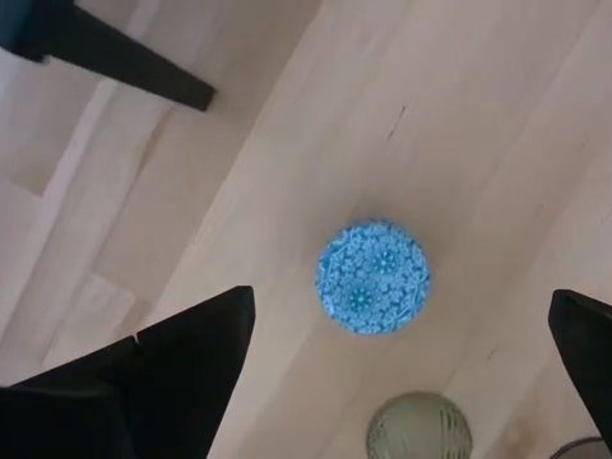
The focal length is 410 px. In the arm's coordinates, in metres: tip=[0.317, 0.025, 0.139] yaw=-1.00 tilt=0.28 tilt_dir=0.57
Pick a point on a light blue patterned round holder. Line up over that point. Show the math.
Light blue patterned round holder: at (371, 277)
Spot straight below the gripper: (381, 256)
Offset right in the picture ≈ -0.005 m
Offset up in the picture ≈ -0.012 m
Picture right, in the arm's axes = (cos(yaw), sin(yaw)) = (cos(-1.00), sin(-1.00)) = (0.540, -0.841)
Picture up, in the arm's axes = (-sin(yaw), cos(yaw)) = (0.841, 0.540)
Move = offset right · picture right + offset up · picture up = -0.005 · (0.540, -0.841) + (-0.012) · (0.841, 0.540) = (-0.013, -0.002) m
New position = tip + move = (0.317, 0.025) + (-0.013, -0.002) = (0.304, 0.023) m
Length of the move = √((-0.013)² + (-0.002)²) = 0.013 m
Lined up already (within 0.02 m)? 0.013 < 0.02, so yes
